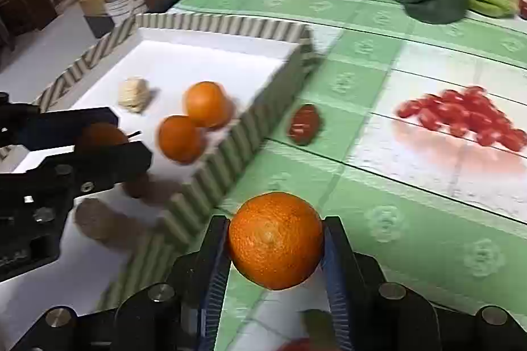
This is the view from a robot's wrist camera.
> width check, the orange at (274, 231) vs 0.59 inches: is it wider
Yes.
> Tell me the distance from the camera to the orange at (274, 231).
4.1 inches.
